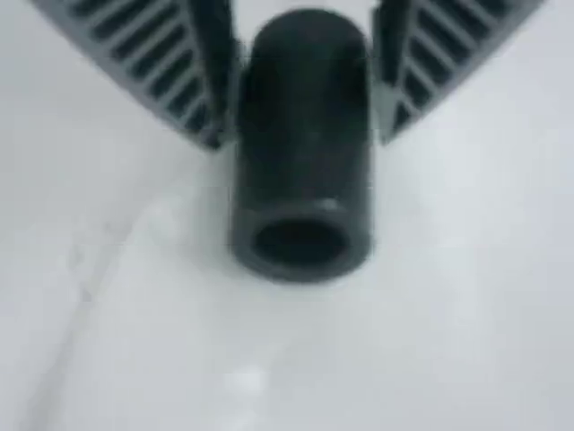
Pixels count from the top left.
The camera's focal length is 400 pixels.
Q1. From where the camera sits, does the black sleeve at 301,180 lie nearer than point 293,234? Reply YES or NO.
A1. YES.

Q2. From the viewpoint of this shot, is point 276,181 under 7cm away? Reply YES or NO.
A2. NO.

